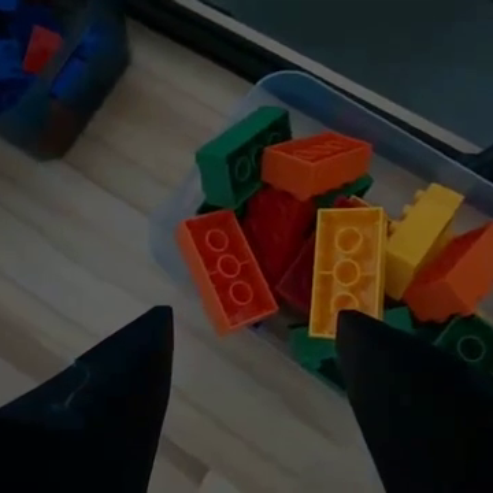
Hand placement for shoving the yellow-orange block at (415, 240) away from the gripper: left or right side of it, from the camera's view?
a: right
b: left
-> b
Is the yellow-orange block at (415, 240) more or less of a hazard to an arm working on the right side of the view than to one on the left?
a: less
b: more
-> b
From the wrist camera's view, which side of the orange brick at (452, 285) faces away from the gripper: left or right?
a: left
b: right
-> b
